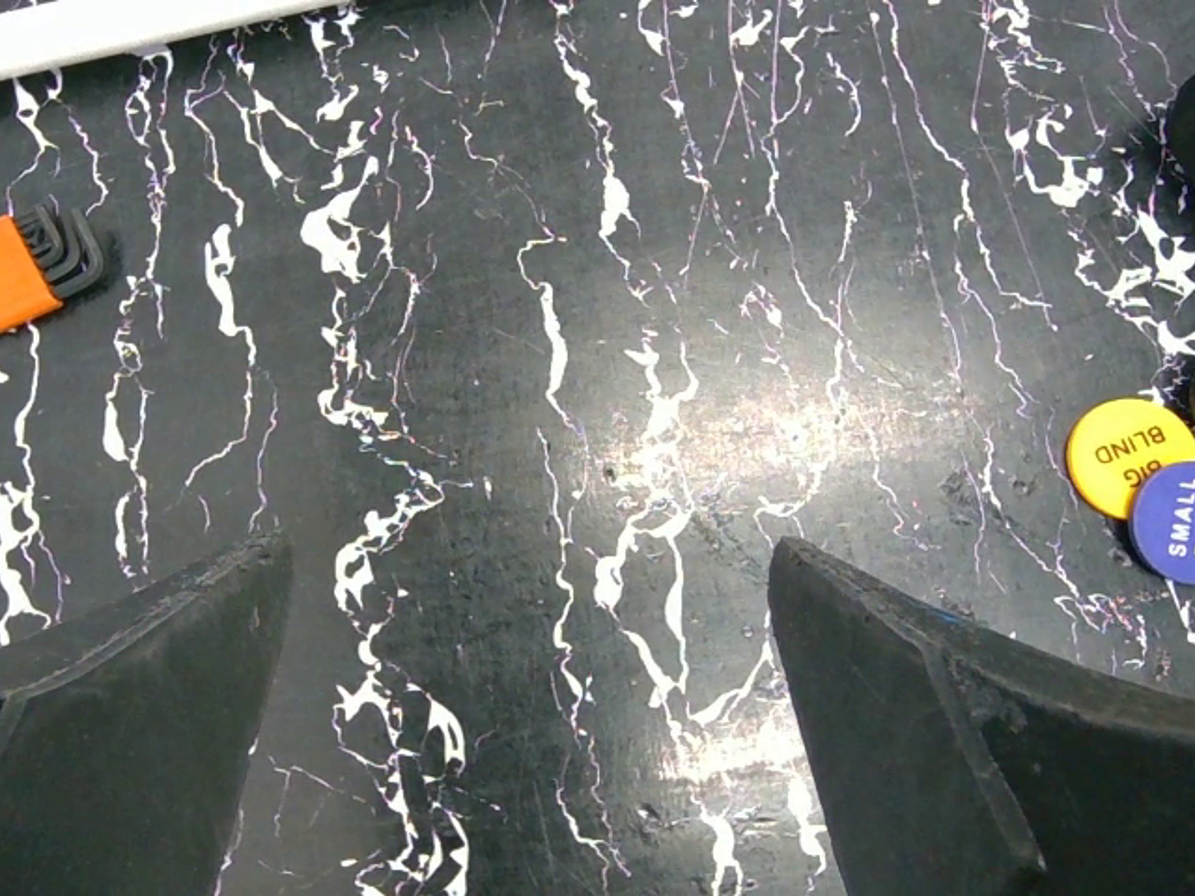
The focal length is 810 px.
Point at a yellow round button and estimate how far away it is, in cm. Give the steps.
Pixel: (1128, 439)
Edge pixels: (1078, 489), (1172, 412)
Size in pixels = sqrt((1172 - 1078)**2 + (489 - 412)**2) = 122 px
Physical size ~ 4.9 cm
Depth = focal length * physical size / size in pixels = 810 * 4.9 / 122 = 32.5 cm
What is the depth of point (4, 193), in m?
0.375
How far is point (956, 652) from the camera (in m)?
0.090
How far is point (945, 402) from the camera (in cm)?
32.9
